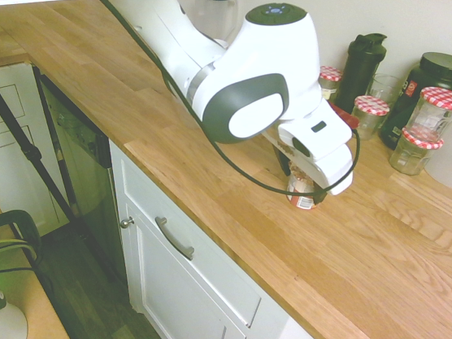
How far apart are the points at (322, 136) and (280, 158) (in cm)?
18.5
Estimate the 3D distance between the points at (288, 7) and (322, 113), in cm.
14.5
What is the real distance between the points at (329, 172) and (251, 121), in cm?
14.0
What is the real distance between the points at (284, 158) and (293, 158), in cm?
7.5
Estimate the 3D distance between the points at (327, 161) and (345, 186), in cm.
5.9
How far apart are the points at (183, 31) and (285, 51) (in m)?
0.135
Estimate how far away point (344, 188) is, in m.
0.452
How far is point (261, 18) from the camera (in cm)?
34.8
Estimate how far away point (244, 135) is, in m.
0.372
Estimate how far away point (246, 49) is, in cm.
35.0
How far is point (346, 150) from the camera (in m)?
0.425
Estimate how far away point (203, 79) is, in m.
0.368
